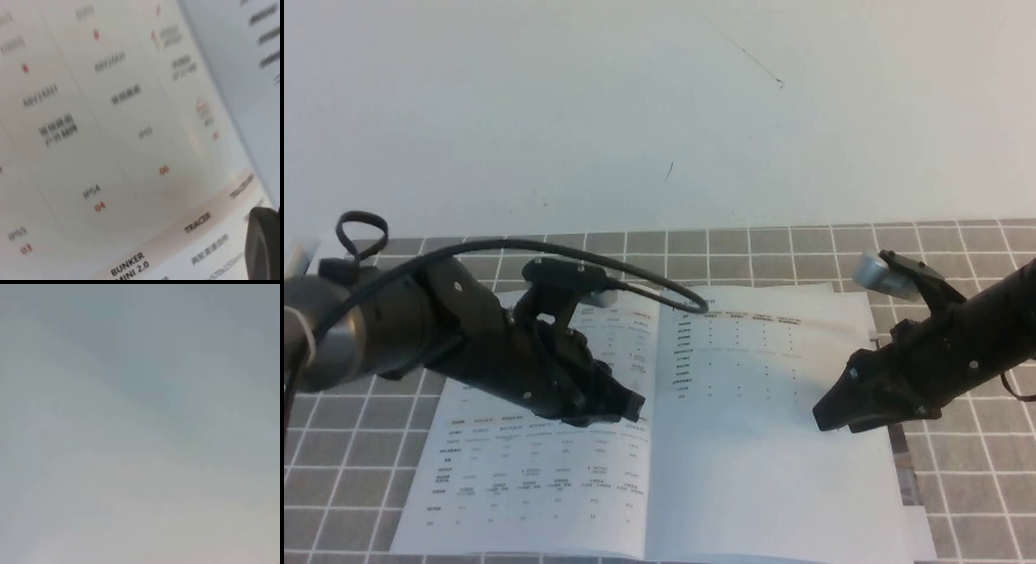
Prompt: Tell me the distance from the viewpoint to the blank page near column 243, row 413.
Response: I'd say 0.18m.

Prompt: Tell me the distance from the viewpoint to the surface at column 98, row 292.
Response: 0.20m, roughly.

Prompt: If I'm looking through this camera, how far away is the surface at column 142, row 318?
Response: I'd say 0.19m.

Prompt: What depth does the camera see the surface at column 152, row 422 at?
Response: Close to 0.19m.

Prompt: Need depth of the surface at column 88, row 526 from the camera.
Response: It's roughly 0.21m from the lens.

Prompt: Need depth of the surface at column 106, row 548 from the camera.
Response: It's roughly 0.21m from the lens.

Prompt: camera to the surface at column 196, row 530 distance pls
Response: Close to 0.19m.

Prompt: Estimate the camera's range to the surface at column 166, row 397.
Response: Roughly 0.19m.

